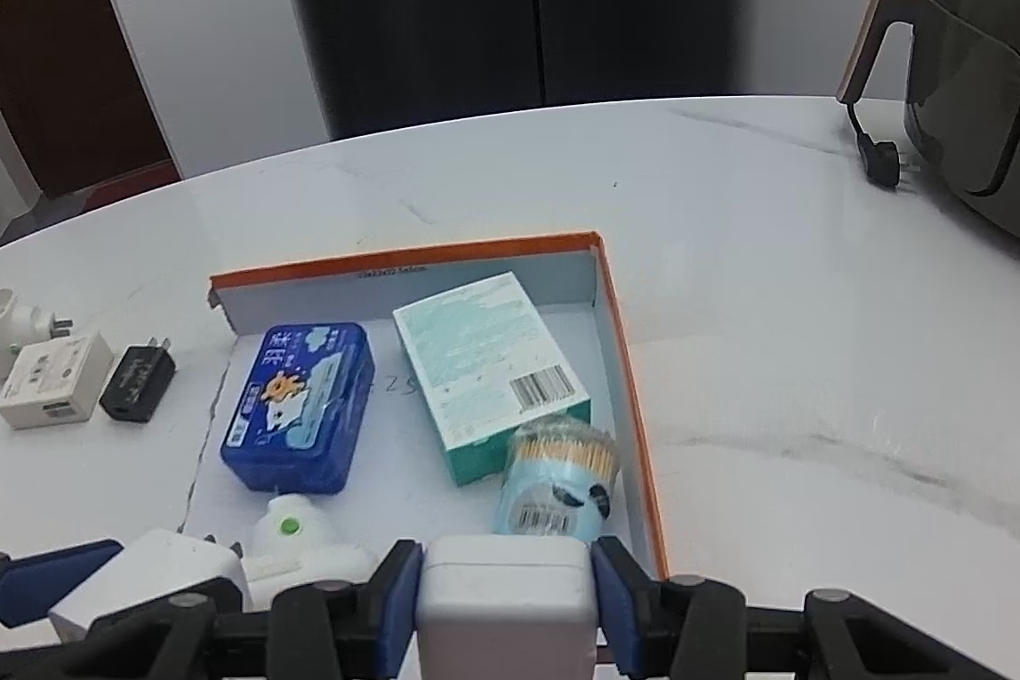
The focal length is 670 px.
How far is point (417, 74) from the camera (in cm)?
120.9
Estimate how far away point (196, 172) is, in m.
1.259
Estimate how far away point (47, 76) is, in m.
1.701
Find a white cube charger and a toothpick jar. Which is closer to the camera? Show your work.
White cube charger: pixel (506, 620), depth ≈ 11.8 cm
Toothpick jar: pixel (556, 483), depth ≈ 25.5 cm
Comparison: 11.8 < 25.5
Answer: white cube charger
